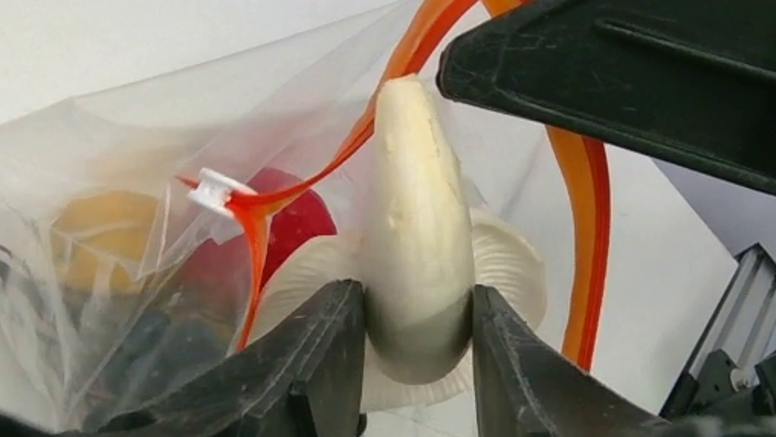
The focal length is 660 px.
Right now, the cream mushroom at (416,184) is 27mm from the gripper tips.
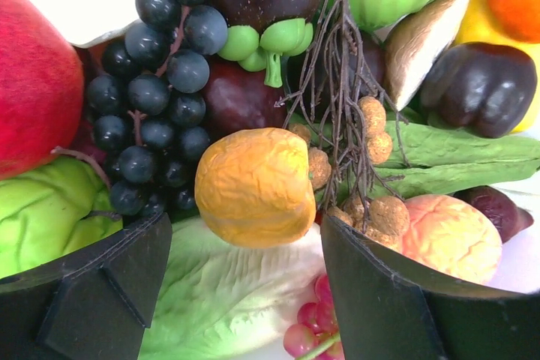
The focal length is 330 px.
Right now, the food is 20mm from the gripper tips.
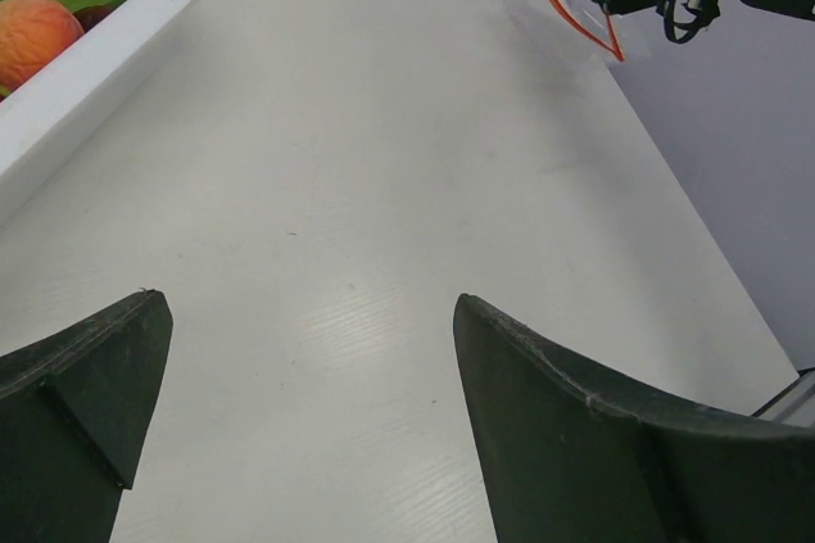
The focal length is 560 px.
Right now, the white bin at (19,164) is 151mm from the gripper tips.
